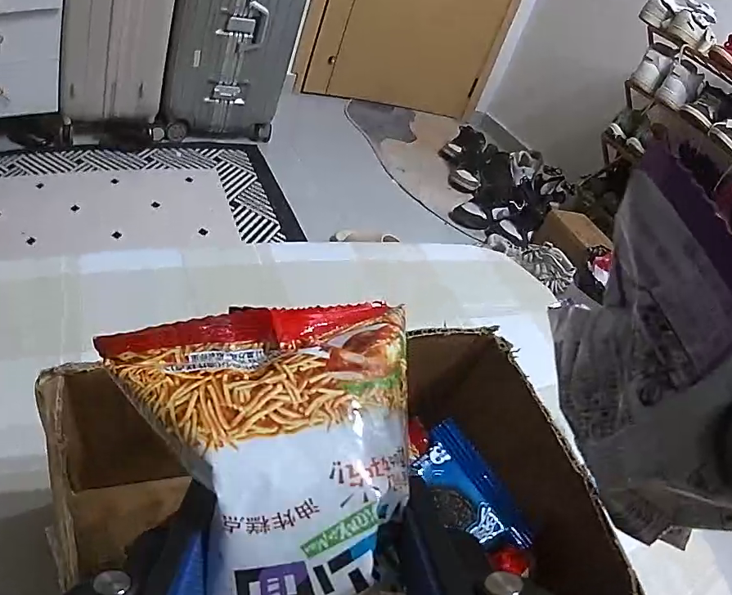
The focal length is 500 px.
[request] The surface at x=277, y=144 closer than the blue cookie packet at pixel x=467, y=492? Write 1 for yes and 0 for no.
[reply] 0
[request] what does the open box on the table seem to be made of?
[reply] brown cardboard
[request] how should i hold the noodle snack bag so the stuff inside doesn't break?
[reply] grip it gently, without squeezing hard
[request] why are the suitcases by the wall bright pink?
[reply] they're not pink, the suitcases are grey.
